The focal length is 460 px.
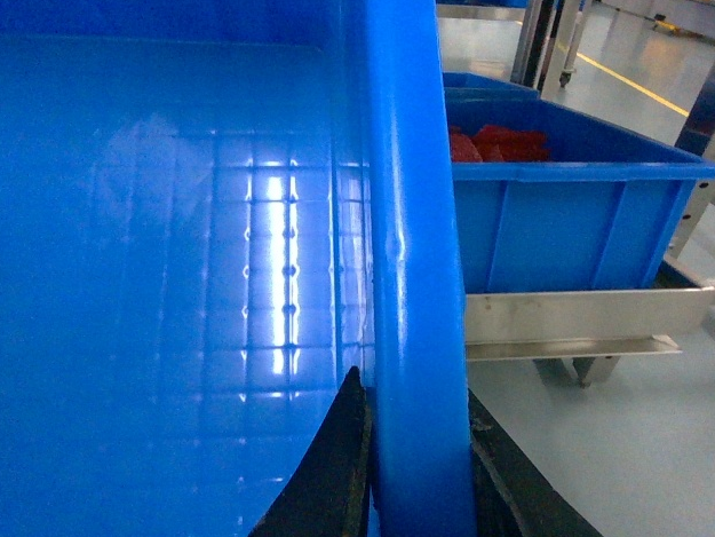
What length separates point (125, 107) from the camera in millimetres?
264

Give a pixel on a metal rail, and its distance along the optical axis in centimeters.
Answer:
[577, 321], 59.0 centimeters

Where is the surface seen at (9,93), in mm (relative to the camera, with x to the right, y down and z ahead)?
(-195, -98, 263)

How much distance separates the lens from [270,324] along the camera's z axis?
23.4 centimetres

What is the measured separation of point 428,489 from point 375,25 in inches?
3.67

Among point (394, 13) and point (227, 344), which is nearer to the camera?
point (394, 13)

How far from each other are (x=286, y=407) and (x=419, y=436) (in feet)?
0.52

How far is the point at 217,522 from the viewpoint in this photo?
208 mm

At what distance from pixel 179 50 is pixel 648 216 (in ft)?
1.75

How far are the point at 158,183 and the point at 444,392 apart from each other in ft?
0.71

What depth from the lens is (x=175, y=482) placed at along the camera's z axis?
0.21m

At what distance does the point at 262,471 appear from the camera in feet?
0.70

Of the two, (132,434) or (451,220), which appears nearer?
(451,220)

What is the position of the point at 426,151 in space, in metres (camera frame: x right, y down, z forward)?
(0.014, -0.023, 0.092)

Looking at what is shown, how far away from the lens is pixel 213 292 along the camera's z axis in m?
0.23

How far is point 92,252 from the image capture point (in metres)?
0.24

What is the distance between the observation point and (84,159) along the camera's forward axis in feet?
0.82

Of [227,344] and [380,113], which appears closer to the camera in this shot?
[380,113]
